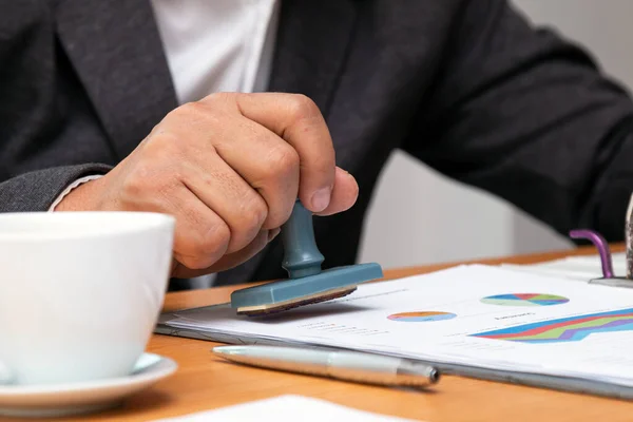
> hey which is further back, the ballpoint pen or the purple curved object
The purple curved object, it's more distant.
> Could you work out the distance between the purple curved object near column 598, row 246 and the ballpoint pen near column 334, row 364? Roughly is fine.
14 inches or so.
